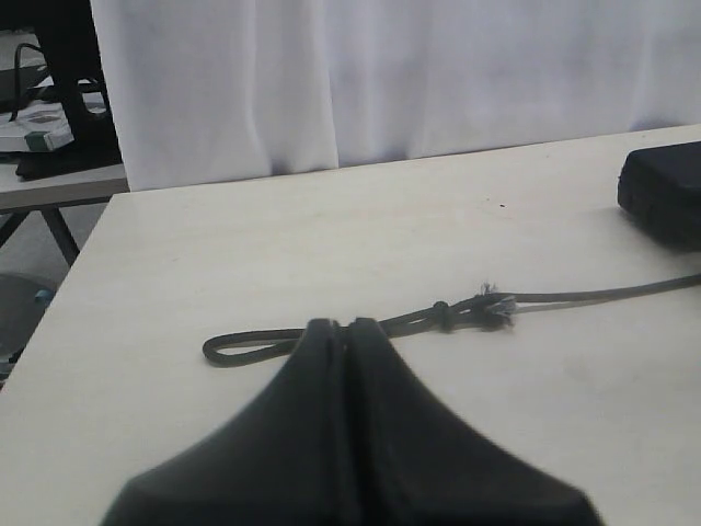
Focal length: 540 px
Tell me whether the spot at pixel (x=342, y=64) is closer to the camera than the spot at pixel (x=642, y=199). Reply YES or NO.
NO.
Tell me the distance from the viewpoint to the spot at pixel (x=301, y=169).
0.692 m.
Quick check: how far is the spot at pixel (x=192, y=163) from the spot at pixel (x=570, y=81)?
0.481 m.
What depth would a depth sensor at the camera report for the spot at pixel (x=192, y=163)?
0.672 m.
Which one is closer up, the spot at pixel (x=502, y=441) or the spot at pixel (x=288, y=435)?
The spot at pixel (x=288, y=435).
Next, the distance between the spot at pixel (x=301, y=169) and the spot at pixel (x=288, y=435).
0.636 m.
Estimate how far from the lens the spot at pixel (x=570, y=81) is.
0.676 m.
